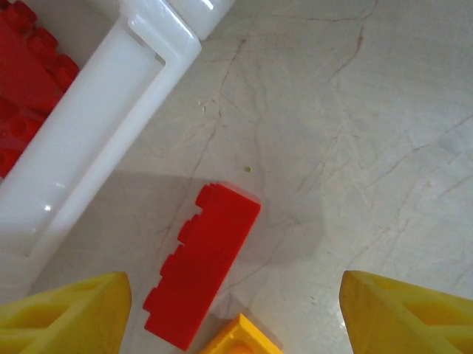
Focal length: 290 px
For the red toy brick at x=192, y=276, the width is 2 cm.
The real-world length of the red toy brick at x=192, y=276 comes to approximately 6 cm.
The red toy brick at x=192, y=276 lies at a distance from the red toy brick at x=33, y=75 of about 10 cm.
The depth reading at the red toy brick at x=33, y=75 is 11 cm.
